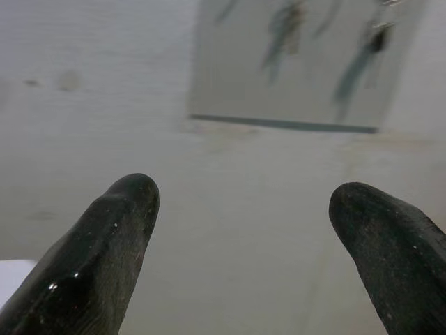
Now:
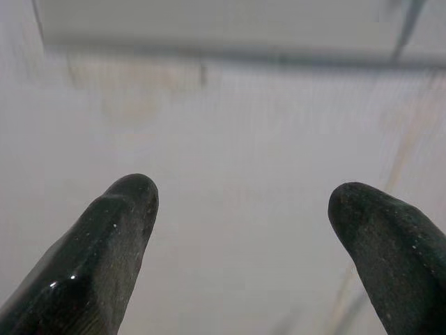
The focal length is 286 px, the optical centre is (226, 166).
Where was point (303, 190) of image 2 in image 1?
[294, 193]
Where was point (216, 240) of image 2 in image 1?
[246, 223]
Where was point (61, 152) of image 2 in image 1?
[178, 169]
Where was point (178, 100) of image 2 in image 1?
[237, 145]
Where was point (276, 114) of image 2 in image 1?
[281, 153]
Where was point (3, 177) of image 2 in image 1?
hidden
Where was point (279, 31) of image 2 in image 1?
[284, 117]
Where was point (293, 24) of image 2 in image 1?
[290, 115]
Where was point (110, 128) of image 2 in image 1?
[204, 158]
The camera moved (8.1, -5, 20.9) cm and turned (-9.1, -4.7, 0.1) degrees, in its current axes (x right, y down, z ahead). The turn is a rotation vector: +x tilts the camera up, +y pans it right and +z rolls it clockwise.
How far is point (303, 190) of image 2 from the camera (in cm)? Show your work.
Match in image 1: (294, 193)
Lens distortion: small
Without the rotation = (294, 193) rotated by (9.1, 4.7, -0.1) degrees = (319, 147)
Shift in y = 147 - 190 = -43 px
Pixels from centre = 147 - 166 = -19 px
Depth = (focal length * move down - pixels from centre * move ahead) / shift = (286 * (-5) - (-19) * 20.9) / (-43) = (-1430 - (-397.1)) / (-43) = -1032.9 / (-43) = 24.0 cm
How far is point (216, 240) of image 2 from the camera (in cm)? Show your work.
Match in image 1: (246, 223)
Lens distortion: small
Without the rotation = (246, 223) rotated by (9.1, 4.7, -0.1) degrees = (269, 177)
Shift in y = 177 - 240 = -63 px
Pixels from centre = 177 - 166 = 11 px
Depth = (focal length * move down - pixels from centre * move ahead) / shift = (286 * (-5) - 11 * 20.9) / (-63) = (-1430 - 229.9) / (-63) = -1659.9 / (-63) = 26.3 cm
